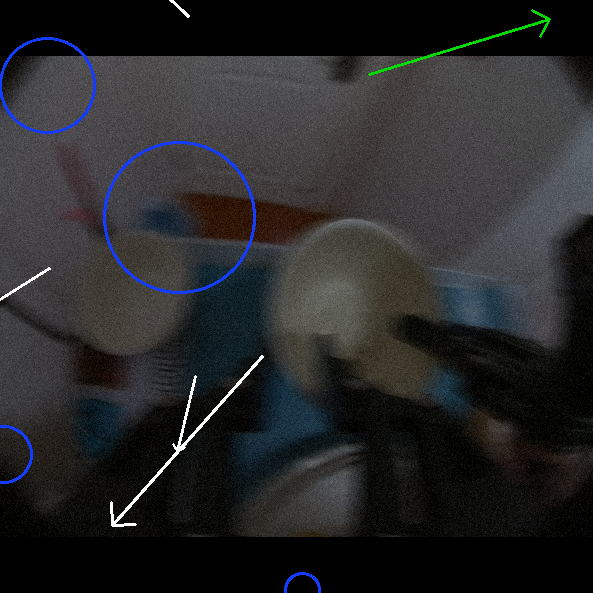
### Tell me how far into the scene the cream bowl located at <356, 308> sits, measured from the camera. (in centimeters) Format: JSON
{"answer_cm": 16.5}

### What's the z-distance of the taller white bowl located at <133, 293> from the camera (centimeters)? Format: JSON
{"answer_cm": 19.3}

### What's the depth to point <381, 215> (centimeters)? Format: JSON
{"answer_cm": 86.0}

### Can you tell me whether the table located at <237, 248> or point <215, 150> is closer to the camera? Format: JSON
{"answer": "table located at <237, 248>"}

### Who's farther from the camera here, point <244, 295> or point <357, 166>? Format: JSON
{"answer": "point <357, 166>"}

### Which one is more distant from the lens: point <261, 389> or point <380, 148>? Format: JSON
{"answer": "point <380, 148>"}

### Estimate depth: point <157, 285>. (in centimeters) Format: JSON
{"answer_cm": 20.4}

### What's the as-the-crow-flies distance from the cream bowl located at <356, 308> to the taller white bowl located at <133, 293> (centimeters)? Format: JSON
{"answer_cm": 21.5}

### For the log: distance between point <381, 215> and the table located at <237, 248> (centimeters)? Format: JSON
{"answer_cm": 80.2}

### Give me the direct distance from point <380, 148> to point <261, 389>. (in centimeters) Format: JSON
{"answer_cm": 115.0}

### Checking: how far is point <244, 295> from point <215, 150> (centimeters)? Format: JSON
{"answer_cm": 112.7}

